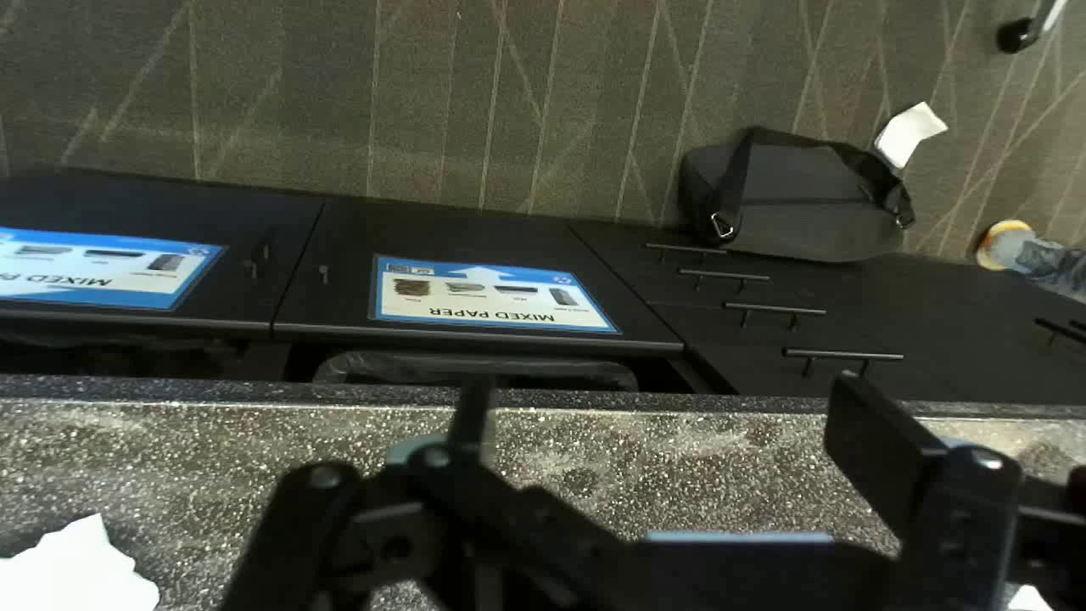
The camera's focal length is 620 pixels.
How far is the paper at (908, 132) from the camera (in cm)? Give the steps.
Real size ≈ 13.9 cm
Edges: (883, 155), (932, 112)
Size in the image = √((932 - 883)² + (155 - 112)²) = 65 px
Depth = focal length × real size / size in the image = 620 × 13.9 / 65 = 132.6 cm
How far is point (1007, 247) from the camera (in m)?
1.532
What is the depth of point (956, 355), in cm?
84.8
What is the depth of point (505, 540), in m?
0.088
